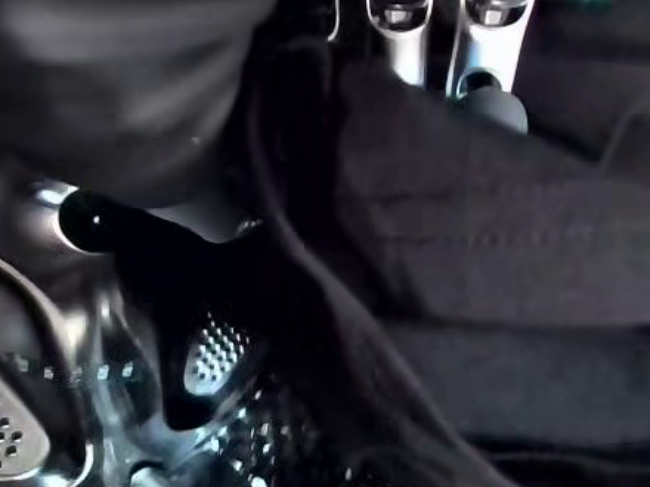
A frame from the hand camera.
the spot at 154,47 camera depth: 8.1 centimeters.
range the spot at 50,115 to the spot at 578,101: 10.0 centimeters.
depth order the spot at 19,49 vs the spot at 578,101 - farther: The spot at 578,101.
